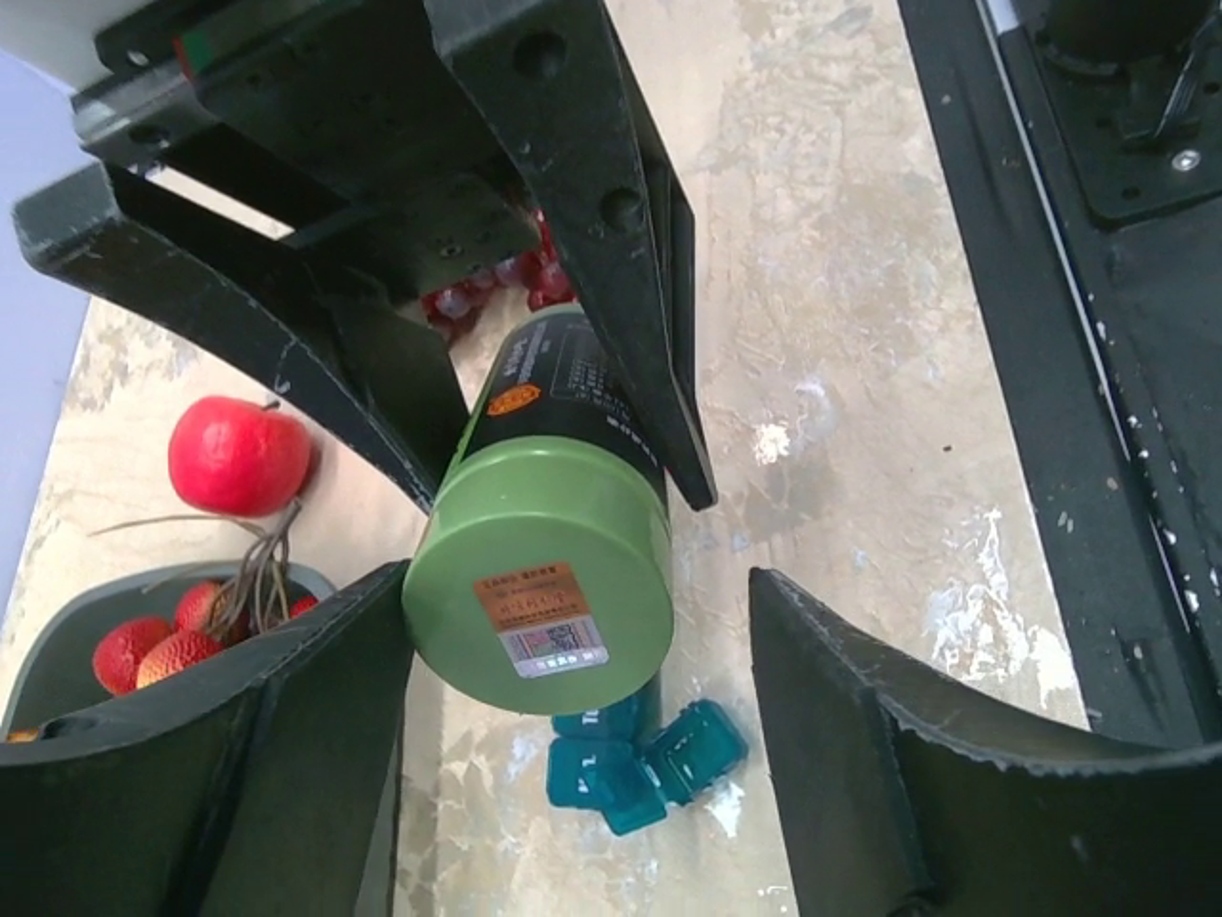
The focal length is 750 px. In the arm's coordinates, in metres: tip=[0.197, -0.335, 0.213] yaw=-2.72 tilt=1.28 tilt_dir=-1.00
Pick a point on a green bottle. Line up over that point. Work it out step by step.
Green bottle: at (554, 440)
Spot straight below the gripper: (582, 587)
Gap right in the picture ≈ 0.004 m
Gap up in the picture ≈ 0.023 m
Picture right, in the arm's axes = (cos(yaw), sin(yaw)) = (cos(-2.72), sin(-2.72)) = (-0.912, -0.409)
Picture up, in the arm's axes = (-sin(yaw), cos(yaw)) = (0.409, -0.912)
Move = gap right × picture right + gap up × picture up = 0.004 × (-0.912, -0.409) + 0.023 × (0.409, -0.912) = (0.006, -0.023) m
Target = tip + move = (0.197, -0.335) + (0.006, -0.023) = (0.203, -0.358) m
Length of the move = √(0.006² + (-0.023)²) = 0.024 m
Lined up before the move (within 0.02 m)? 0.024 ≥ 0.02, so no
